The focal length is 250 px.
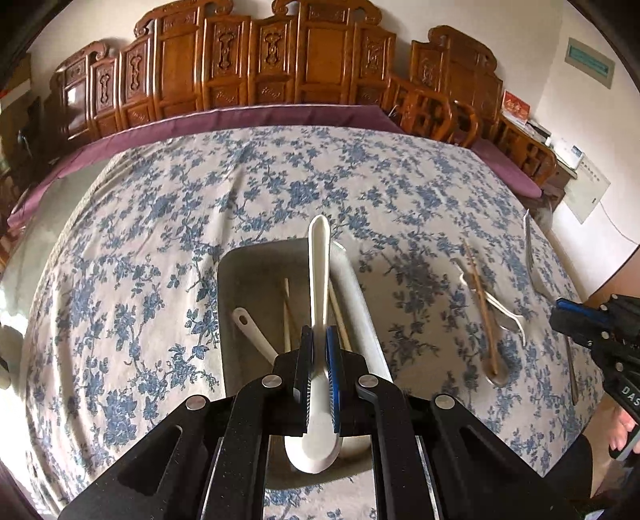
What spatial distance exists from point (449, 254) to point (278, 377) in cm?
32.7

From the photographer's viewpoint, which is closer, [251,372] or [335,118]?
[251,372]

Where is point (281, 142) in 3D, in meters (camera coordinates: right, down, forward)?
(-0.080, -0.274, 0.464)

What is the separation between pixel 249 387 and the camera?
3.02 inches

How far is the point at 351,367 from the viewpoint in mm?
91

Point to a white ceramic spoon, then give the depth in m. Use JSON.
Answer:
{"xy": [319, 280], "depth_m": 0.144}

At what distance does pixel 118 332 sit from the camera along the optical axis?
206mm

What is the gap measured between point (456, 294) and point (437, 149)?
47.4cm

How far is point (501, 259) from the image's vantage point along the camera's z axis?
1.113ft

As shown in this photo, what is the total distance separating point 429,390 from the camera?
21.3cm

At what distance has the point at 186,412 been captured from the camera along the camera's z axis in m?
0.061

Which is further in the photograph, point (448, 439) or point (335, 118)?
point (335, 118)

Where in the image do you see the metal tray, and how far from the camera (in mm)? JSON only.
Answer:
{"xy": [240, 304], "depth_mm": 237}

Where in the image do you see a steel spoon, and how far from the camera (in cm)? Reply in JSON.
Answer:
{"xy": [500, 312], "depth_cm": 27.6}

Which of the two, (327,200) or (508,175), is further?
(508,175)

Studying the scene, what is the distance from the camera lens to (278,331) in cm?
23.4

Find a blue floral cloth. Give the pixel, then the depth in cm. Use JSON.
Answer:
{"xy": [280, 180], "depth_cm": 38.1}

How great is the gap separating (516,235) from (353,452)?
1.642ft

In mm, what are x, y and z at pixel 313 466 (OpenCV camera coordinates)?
(-3, 101, 99)

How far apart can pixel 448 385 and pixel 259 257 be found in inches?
9.47

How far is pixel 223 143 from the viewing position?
452 millimetres
